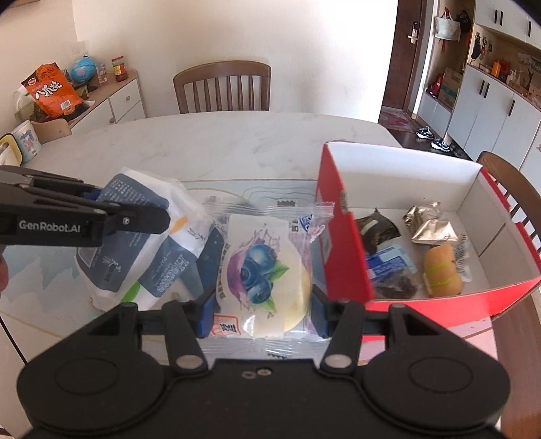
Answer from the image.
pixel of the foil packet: x=429, y=223
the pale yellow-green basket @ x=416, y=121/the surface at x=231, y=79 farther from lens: no pale yellow-green basket visible
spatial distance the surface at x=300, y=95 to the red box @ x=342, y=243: 116 centimeters
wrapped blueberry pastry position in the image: x=264, y=274
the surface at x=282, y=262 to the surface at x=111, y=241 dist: 12 centimeters
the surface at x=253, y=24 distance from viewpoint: 86 centimeters
